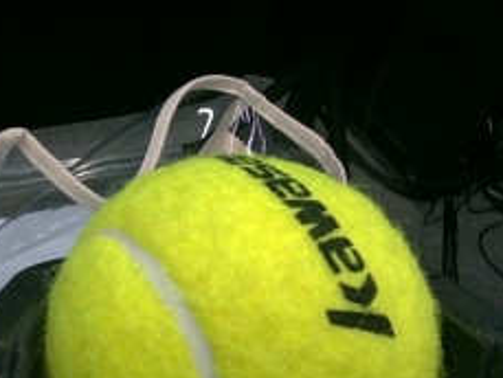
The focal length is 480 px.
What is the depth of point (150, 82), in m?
1.348
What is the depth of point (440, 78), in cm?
132.1
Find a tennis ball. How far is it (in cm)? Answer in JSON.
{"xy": [242, 328], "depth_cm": 5.8}
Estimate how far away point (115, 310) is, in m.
0.063
